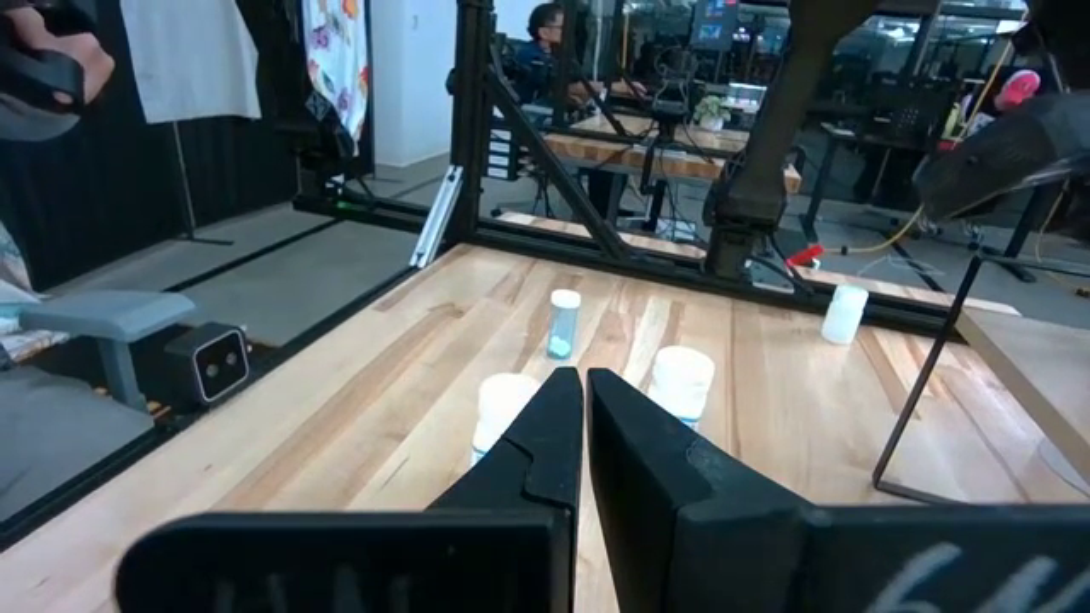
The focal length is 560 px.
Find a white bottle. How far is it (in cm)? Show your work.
Location: (683, 372)
Endpoints: (653, 375), (708, 394)
Span in the image = sqrt((708 - 653)^2 + (394 - 375)^2) = 58 px
Actual span ≈ 3.8 cm
Depth = focal length * actual span / span in the image = 560 * 3.8 / 58 = 36.7 cm
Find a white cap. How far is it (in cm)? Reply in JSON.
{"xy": [566, 298], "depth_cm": 51.7}
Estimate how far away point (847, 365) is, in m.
0.57
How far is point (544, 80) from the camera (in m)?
2.38
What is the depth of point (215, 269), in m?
2.77
